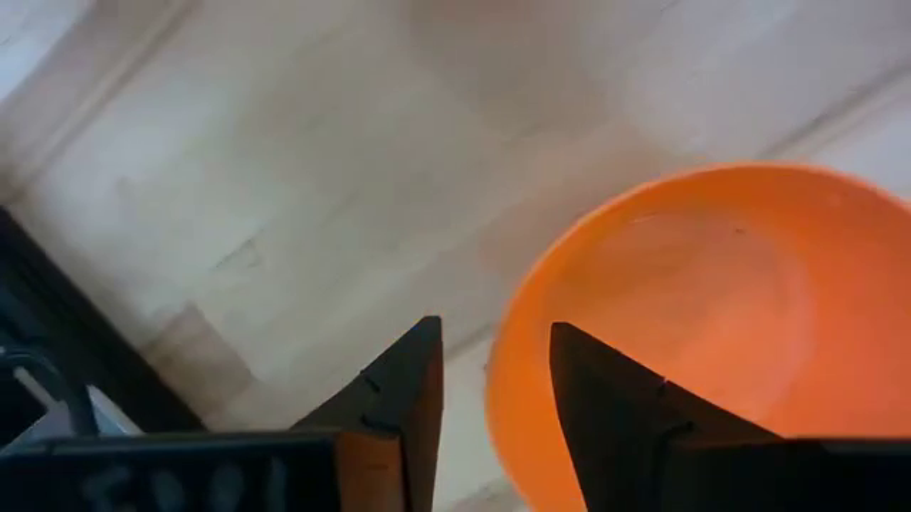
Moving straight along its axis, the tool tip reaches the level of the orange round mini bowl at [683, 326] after 5 cm.
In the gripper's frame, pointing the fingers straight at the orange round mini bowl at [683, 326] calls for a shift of 7 cm right and 2 cm down.
